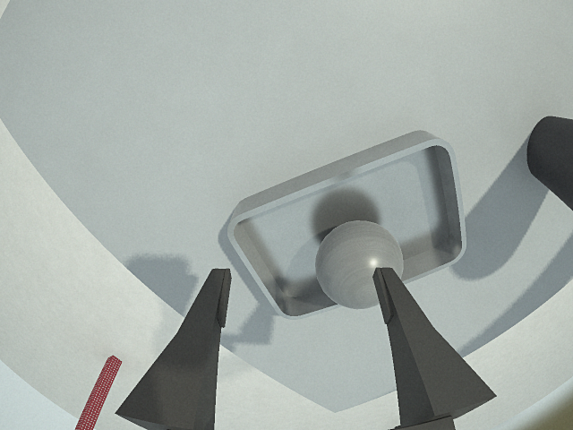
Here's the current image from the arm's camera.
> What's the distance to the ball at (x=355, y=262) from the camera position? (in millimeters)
156 millimeters
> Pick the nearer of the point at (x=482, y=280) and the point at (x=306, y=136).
the point at (x=306, y=136)
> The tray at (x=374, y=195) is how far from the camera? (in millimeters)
192 millimeters
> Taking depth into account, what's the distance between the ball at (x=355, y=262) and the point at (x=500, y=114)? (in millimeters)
156 millimeters
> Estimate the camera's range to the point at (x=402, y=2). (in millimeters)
134 millimeters
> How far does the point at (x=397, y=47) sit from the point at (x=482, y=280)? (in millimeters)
228 millimeters
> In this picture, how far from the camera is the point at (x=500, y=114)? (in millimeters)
162 millimeters
